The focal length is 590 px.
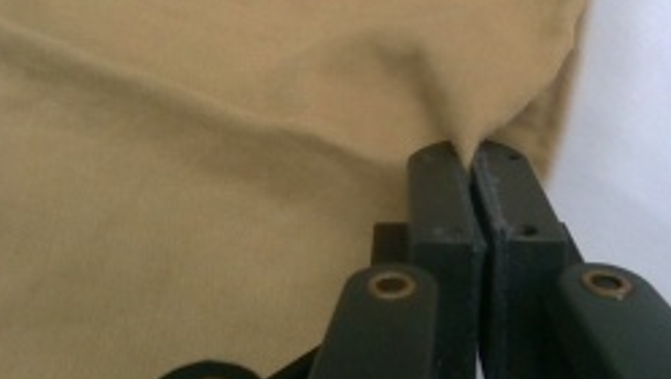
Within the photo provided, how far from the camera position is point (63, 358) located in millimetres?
110

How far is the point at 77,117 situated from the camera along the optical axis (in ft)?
0.470

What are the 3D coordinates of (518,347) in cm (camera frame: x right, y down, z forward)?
(2.4, 2.1, 7.7)

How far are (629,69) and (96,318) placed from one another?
0.433ft

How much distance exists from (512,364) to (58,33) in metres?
0.137

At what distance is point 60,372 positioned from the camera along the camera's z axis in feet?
0.356

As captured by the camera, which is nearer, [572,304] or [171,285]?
[572,304]

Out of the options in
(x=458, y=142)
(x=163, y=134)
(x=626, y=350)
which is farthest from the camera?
(x=163, y=134)

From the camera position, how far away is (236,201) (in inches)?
4.92

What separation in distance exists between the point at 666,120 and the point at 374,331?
107mm

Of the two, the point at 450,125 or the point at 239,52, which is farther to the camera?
the point at 239,52

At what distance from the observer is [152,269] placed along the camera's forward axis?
0.118m

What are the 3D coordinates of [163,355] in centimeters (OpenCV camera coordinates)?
(-2.9, 2.9, 10.8)

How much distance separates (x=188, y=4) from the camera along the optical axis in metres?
0.158

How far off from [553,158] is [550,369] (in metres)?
0.063

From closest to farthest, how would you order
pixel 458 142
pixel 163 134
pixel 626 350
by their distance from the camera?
pixel 626 350 → pixel 458 142 → pixel 163 134

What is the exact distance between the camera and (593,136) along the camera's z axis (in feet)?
0.442

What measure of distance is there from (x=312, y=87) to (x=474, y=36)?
0.039 m

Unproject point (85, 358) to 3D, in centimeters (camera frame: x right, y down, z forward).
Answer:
(-4.3, 2.9, 10.9)

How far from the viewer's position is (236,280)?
0.114 m

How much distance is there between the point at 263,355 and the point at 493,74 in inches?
2.86

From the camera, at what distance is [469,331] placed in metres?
0.079

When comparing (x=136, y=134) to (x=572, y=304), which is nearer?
(x=572, y=304)
